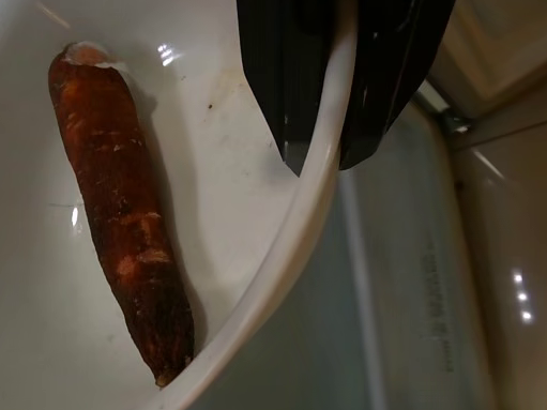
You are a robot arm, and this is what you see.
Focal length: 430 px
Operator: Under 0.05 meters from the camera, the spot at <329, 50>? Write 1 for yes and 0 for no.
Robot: 0
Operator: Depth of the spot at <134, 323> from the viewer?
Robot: Looks like 11.2 centimeters.
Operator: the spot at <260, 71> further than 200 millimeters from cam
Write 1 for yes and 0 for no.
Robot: 0
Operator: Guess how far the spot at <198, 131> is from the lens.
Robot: Its depth is about 14.5 centimeters.
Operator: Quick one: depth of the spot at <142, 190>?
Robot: About 13.1 centimeters.
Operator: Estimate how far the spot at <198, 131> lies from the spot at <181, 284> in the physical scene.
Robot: About 5.3 centimeters.
